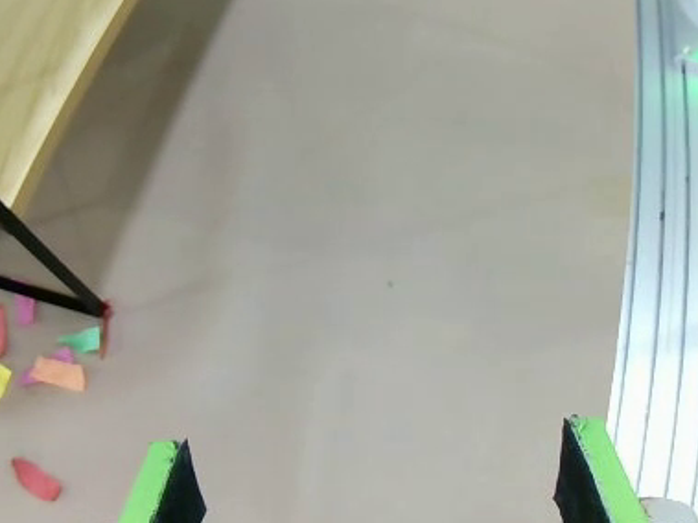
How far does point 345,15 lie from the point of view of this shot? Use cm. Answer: 63 cm.
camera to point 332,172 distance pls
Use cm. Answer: 55 cm.
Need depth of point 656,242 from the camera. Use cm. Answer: 66 cm.
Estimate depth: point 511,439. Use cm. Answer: 45 cm.
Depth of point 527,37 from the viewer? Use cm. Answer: 60 cm.
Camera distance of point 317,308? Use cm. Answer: 50 cm.
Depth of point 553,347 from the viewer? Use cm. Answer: 48 cm.
